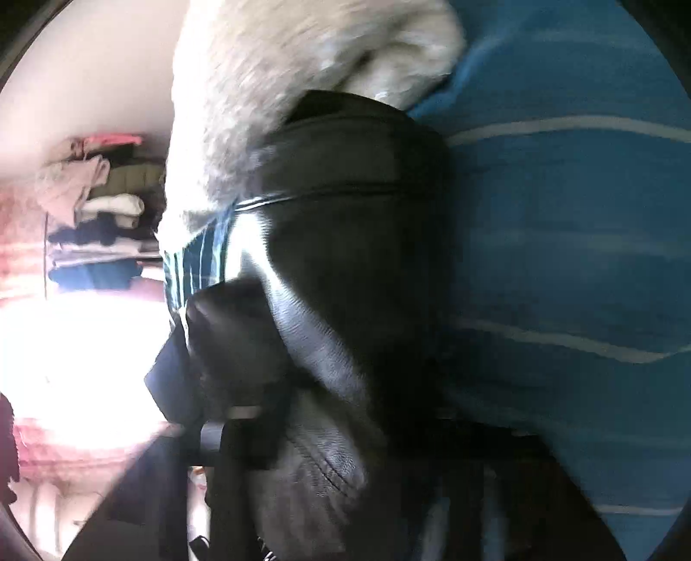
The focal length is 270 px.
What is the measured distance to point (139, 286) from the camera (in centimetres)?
129.8

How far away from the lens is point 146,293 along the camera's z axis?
1350 millimetres

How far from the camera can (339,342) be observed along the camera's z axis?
62 millimetres

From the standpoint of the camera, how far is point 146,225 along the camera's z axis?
4.024 feet

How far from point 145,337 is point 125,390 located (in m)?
0.474

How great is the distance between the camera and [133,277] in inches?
49.19

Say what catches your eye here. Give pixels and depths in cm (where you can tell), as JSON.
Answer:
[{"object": "jacket", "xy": [346, 259], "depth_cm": 6.3}, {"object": "shelf", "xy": [99, 225]}, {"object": "white fleecy blanket", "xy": [294, 74]}]

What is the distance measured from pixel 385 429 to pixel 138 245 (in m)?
1.619

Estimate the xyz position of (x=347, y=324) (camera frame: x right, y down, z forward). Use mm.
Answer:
(0, 8, 62)

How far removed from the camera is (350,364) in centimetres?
6.2

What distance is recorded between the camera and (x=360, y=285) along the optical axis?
0.207 ft

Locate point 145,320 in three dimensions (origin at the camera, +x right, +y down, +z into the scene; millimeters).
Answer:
(-1344, 219, 1424)

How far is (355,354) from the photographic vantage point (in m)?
0.062
